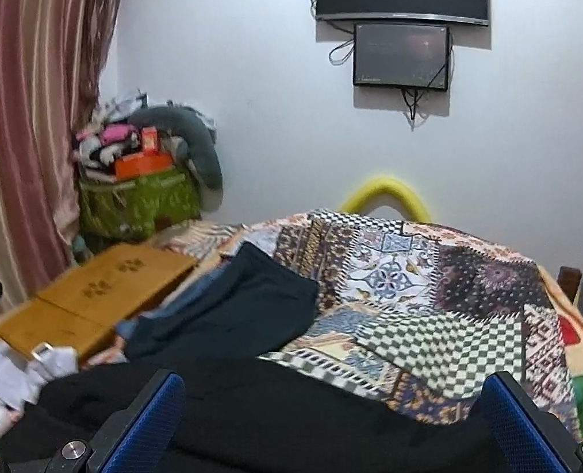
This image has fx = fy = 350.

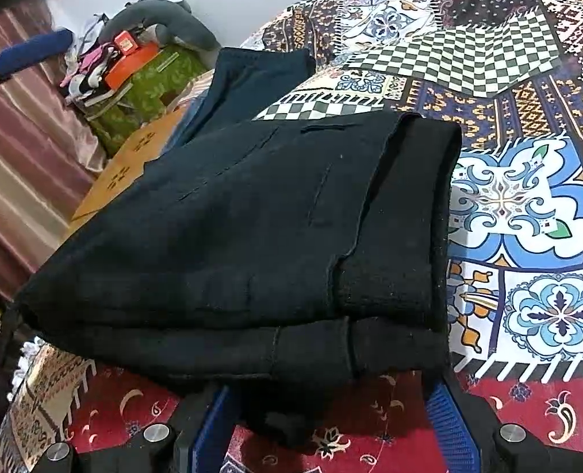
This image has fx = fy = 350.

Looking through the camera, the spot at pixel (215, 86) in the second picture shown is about 0.58 m away.
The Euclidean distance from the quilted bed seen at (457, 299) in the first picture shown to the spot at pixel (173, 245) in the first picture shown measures 0.84 m.
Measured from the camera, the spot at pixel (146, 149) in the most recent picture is 0.83 m away.
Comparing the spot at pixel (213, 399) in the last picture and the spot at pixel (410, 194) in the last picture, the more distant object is the spot at pixel (410, 194) in the last picture.
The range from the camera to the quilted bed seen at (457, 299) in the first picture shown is 0.62 m.
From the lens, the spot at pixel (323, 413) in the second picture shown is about 0.12 m away.
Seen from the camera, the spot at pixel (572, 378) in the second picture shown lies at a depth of 0.10 m.
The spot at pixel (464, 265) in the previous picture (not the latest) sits 0.69 m from the camera.
